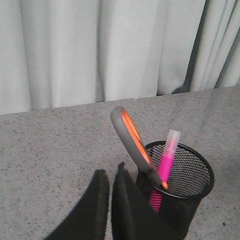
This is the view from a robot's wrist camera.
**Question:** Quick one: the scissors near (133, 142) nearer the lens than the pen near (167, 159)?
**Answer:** Yep.

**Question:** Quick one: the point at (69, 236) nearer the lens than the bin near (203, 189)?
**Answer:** Yep.

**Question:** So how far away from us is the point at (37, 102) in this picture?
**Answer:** I'd estimate 54.5 cm.

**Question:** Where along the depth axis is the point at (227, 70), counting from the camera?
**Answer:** 74.2 cm or so.

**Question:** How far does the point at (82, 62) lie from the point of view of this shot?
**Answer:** That's 51.5 cm.

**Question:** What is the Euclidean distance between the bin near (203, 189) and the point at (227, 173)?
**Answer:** It's about 17.7 cm.

